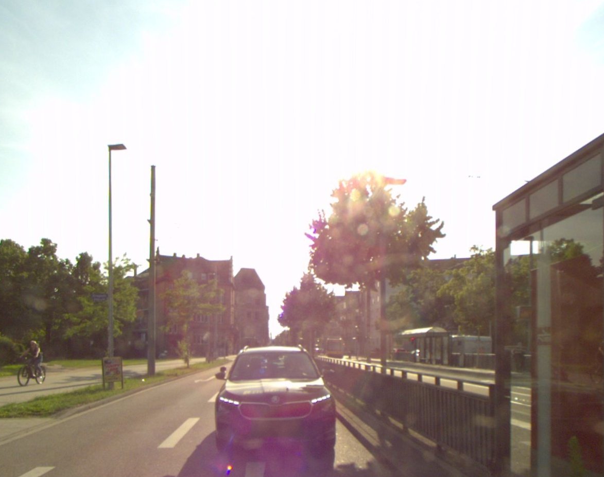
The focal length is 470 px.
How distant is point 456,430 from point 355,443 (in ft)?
9.14

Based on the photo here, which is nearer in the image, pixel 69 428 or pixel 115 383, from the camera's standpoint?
pixel 69 428

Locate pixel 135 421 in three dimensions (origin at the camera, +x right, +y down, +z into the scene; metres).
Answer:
(-3.78, 4.06, 9.68)

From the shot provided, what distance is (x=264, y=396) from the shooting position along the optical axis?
6123 mm

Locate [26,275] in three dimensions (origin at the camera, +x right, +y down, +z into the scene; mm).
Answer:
(-26834, 3499, 44037)

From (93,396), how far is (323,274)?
847 cm

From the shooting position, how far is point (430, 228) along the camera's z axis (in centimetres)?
1178

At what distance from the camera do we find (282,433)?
18.6 feet

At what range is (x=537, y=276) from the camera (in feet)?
12.2

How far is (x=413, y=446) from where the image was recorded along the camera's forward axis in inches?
252

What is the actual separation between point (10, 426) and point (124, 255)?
29.3 metres

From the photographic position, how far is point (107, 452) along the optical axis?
6.88 m

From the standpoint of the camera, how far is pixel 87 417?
10.6m

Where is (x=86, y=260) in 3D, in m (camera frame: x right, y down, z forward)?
(-25.81, 2.69, 55.12)

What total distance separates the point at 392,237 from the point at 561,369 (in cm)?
798

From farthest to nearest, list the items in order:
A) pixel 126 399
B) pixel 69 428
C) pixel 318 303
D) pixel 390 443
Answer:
1. pixel 318 303
2. pixel 126 399
3. pixel 69 428
4. pixel 390 443

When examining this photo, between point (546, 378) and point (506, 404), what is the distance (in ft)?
1.78

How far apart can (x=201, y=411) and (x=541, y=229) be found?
976cm

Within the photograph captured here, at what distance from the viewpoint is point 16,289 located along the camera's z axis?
157 ft

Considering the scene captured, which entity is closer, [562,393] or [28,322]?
[562,393]

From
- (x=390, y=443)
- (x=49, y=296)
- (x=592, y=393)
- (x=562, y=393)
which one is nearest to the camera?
(x=592, y=393)

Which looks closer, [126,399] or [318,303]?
[126,399]

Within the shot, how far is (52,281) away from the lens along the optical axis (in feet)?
161
